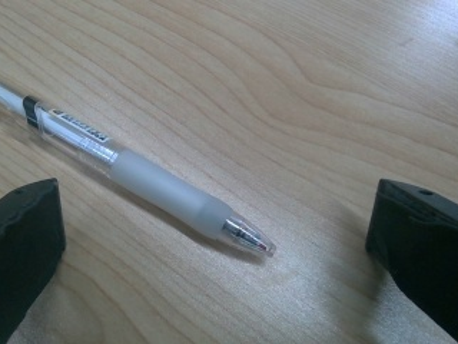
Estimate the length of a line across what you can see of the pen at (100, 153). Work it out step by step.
Physical size ≈ 1.1 cm
Edges: (93, 167), (109, 138)
Size in pixels = √((109 − 93)² + (167 − 138)²) = 33 px
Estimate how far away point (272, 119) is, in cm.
11.7
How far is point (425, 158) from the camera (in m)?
0.110
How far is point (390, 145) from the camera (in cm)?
11.2
